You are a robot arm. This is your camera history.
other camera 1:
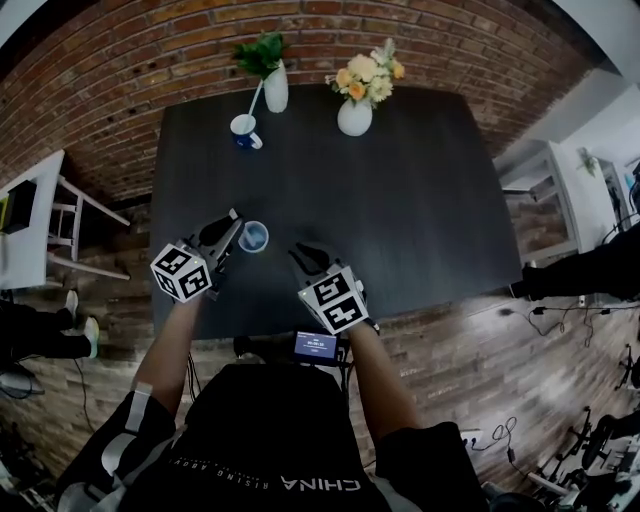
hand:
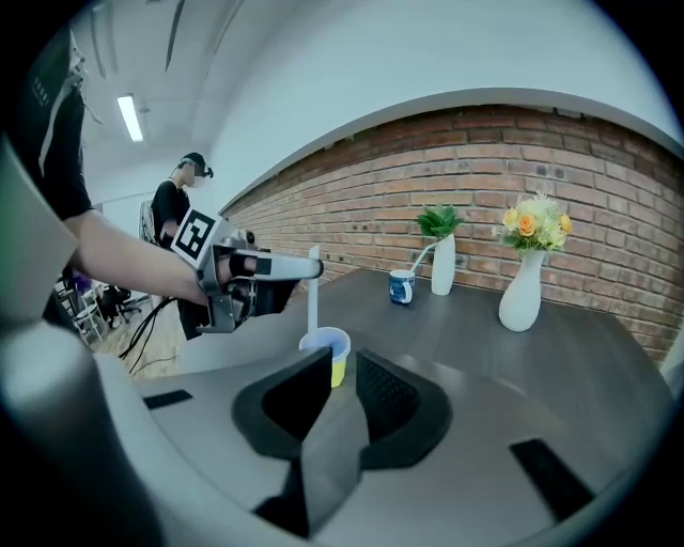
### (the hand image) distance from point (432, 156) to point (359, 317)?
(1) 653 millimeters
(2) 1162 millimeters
(1)

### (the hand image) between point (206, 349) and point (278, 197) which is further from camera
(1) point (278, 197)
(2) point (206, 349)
(1)

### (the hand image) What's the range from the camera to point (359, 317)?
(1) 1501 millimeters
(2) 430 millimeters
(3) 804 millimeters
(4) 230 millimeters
(2)

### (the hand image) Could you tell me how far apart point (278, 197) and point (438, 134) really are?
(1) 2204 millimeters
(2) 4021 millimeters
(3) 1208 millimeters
(3)

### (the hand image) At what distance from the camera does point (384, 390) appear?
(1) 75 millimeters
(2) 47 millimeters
(1)

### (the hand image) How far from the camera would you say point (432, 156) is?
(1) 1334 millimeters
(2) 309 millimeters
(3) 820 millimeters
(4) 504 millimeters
(4)

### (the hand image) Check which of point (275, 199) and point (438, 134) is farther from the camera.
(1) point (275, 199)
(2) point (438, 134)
(1)

